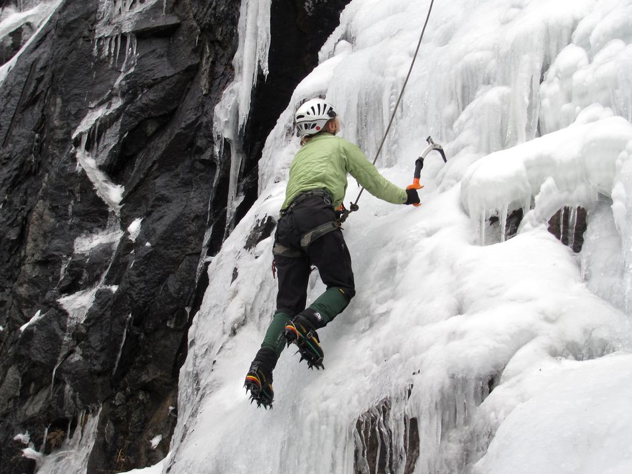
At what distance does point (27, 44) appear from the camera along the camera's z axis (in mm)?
10243

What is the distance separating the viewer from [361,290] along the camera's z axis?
12.4 ft

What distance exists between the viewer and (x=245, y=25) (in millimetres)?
8208

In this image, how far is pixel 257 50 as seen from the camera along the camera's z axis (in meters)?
7.94

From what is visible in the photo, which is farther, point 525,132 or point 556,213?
point 525,132

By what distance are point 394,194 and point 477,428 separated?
5.60 feet

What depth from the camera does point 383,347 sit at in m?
3.24

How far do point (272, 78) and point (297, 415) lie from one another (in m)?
5.30

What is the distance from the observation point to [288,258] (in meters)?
3.75

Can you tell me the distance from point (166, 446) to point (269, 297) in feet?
10.1

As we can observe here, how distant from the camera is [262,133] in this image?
7.96m

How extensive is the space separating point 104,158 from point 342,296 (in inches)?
235

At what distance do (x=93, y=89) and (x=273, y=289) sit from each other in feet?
18.6

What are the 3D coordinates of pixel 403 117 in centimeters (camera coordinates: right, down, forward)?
(63, -85, 483)

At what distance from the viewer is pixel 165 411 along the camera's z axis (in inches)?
288

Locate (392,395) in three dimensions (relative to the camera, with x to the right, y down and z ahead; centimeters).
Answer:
(33, 69, 292)

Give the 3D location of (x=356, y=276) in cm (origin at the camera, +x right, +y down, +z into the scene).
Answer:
(23, 23, 390)

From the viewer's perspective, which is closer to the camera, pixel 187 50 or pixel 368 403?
pixel 368 403

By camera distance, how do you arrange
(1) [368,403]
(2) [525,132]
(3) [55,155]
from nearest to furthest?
(1) [368,403], (2) [525,132], (3) [55,155]

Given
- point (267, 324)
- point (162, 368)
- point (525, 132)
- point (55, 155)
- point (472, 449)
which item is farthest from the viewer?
point (55, 155)

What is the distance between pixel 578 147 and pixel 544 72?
945 millimetres

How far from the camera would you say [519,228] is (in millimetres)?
3289

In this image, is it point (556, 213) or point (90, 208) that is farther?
point (90, 208)
